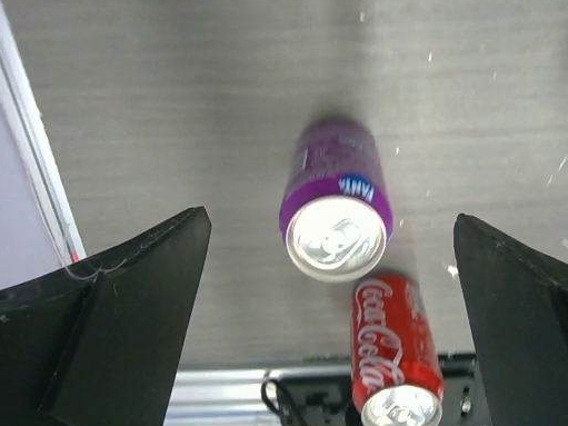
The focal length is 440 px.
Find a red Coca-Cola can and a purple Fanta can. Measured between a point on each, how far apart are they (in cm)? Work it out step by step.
Red Coca-Cola can: at (397, 377), depth ~ 28.6 cm
Purple Fanta can: at (335, 210), depth ~ 22.9 cm
Gap in the image plane ~ 12.3 cm
Depth gap = 28.6 - 22.9 = 5.7 cm
Total distance = sqrt(gap in the image plane**2 + depth gap**2) = sqrt(12.3**2 + 5.7**2) = 13.6 cm
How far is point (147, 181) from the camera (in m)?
0.349
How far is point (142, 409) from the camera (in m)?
0.099
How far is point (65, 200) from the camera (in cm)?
35.7
